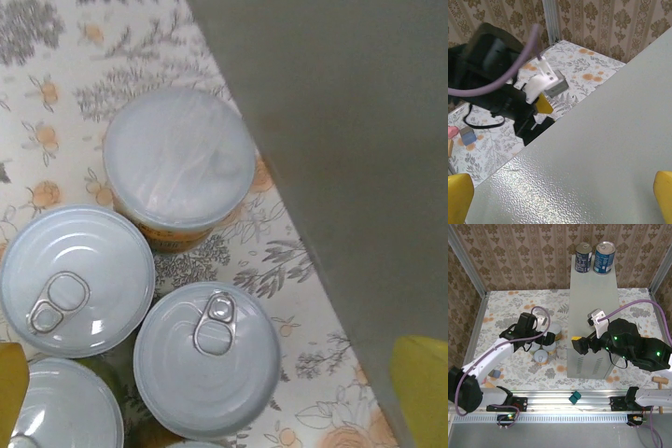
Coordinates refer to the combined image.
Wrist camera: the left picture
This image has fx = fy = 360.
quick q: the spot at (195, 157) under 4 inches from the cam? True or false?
false
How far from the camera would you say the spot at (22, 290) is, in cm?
16.7 centimeters
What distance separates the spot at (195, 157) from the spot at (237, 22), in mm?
128 millimeters
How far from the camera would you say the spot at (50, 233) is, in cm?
17.6 centimeters
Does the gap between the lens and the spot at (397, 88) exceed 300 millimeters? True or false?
false
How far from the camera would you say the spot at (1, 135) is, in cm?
24.1 centimeters
